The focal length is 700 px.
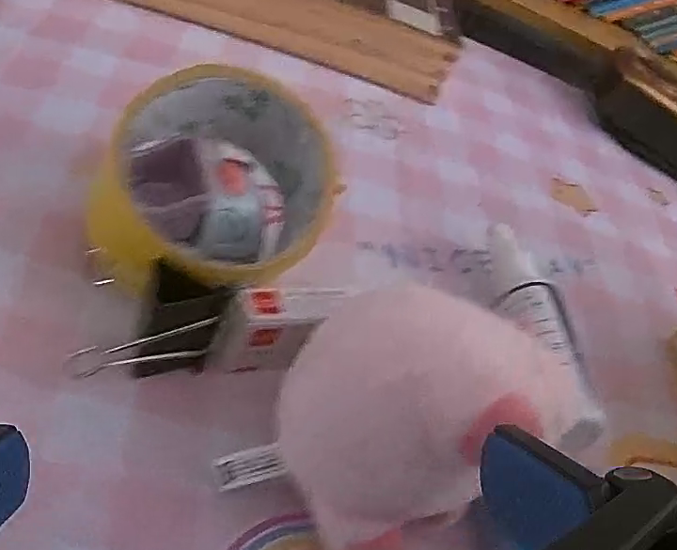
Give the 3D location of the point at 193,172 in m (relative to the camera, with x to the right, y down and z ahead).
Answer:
(-0.053, -0.037, 0.250)

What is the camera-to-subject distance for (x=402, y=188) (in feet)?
1.219

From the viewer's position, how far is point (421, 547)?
0.763 feet

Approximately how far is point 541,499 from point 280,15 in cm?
35.6

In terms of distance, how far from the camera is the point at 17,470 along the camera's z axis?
0.391ft

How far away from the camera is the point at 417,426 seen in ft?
0.602

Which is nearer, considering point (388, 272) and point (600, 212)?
point (388, 272)

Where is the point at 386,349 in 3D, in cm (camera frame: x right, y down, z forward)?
(1.3, 2.0, 19.2)

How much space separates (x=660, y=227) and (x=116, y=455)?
0.411 meters

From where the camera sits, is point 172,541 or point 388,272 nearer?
point 172,541

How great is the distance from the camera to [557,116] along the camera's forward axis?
52.2cm

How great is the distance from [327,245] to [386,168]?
0.081 m

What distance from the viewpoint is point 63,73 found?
1.087ft

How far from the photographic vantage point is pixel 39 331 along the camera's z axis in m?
0.230

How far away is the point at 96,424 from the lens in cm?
21.7

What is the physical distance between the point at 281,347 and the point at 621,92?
0.399m

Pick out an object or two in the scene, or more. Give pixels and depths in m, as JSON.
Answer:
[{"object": "pink plush paw", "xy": [418, 401], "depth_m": 0.183}, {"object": "yellow tape roll", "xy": [212, 185], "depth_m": 0.252}, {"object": "black binder clip", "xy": [174, 336], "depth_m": 0.223}]

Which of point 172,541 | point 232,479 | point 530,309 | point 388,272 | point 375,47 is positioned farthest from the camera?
point 375,47
